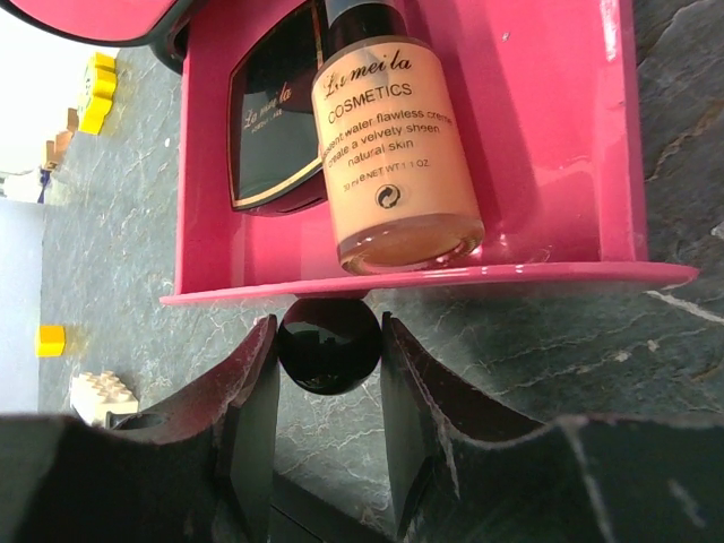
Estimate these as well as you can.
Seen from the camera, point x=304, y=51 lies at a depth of 6.6 in.
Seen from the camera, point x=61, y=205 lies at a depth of 23.4 in.
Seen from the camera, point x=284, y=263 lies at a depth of 7.7 in.
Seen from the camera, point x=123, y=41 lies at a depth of 7.3 in.
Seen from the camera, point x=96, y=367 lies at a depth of 17.1 in.
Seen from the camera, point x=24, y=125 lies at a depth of 23.4 in.
